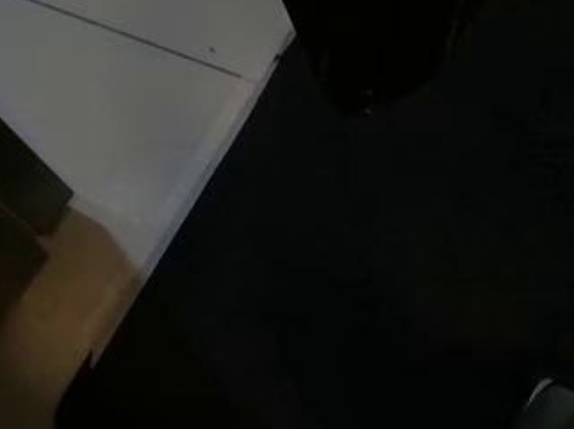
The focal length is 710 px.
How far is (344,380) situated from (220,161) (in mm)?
254

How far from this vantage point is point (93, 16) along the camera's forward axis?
83.1 centimetres

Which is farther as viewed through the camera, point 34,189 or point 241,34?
point 241,34

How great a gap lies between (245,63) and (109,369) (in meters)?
0.349

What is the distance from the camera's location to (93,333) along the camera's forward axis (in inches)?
25.49

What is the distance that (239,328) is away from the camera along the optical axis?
629mm

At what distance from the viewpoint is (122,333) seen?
64.3cm

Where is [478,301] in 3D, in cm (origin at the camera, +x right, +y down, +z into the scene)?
(16.6, 7.5, 60.8)

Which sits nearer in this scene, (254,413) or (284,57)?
(254,413)

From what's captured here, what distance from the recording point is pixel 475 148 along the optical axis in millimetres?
673

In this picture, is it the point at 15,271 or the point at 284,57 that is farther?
the point at 284,57

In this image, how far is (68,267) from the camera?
0.682 meters

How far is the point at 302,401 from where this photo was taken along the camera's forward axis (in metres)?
0.593

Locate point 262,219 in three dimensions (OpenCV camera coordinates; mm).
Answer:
(-22, 5, 673)

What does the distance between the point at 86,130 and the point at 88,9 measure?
0.174 m

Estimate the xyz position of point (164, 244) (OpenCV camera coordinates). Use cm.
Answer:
(-11.6, 2.9, 67.9)

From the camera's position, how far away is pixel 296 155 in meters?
0.699

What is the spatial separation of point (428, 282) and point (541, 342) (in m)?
0.106

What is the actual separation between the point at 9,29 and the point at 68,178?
238mm

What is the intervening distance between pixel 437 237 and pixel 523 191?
0.092 meters

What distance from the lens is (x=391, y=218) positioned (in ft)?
2.146
